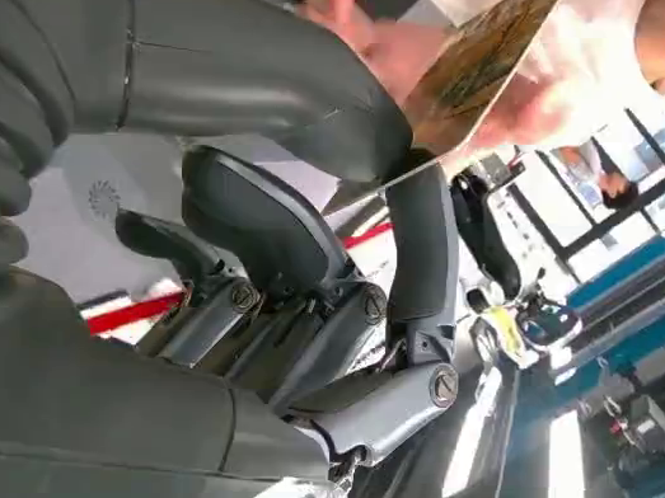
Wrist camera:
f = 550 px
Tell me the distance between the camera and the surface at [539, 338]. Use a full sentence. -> Along the camera's viewing axis, the surface at [539, 338] is 1.98 meters out.
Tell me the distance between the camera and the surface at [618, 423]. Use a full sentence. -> Along the camera's viewing axis, the surface at [618, 423] is 1.93 meters out.
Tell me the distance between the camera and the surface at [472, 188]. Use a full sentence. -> Along the camera's viewing axis, the surface at [472, 188] is 1.91 meters out.
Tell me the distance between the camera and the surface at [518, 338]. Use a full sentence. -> Along the camera's viewing axis, the surface at [518, 338] is 1.97 meters out.
